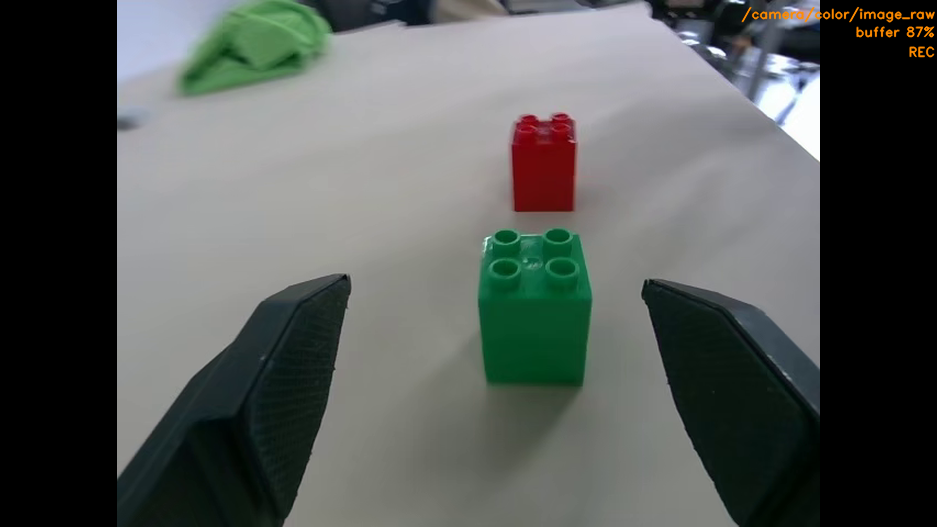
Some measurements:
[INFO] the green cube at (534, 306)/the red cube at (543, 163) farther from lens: The red cube.
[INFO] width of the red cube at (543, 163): 3.2 cm.
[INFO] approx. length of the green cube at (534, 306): 5.0 cm.
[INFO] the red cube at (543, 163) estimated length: 4.8 cm.
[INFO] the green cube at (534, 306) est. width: 3.2 cm.
